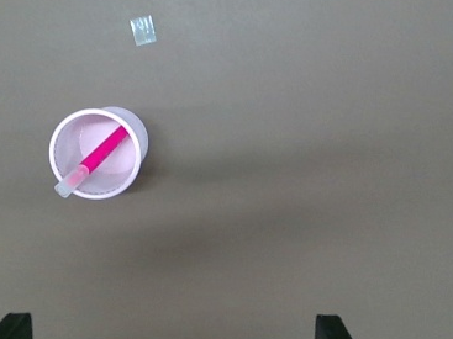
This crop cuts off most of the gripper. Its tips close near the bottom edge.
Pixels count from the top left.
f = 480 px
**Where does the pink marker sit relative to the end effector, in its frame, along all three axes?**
Left: 10.0 centimeters, up: 2.3 centimeters, forward: 32.9 centimeters

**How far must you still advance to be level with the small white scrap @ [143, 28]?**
39.3 centimeters

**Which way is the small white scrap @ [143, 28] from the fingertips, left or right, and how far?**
Left: 6.1 centimeters

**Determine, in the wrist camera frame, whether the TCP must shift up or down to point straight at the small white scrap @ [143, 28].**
Up

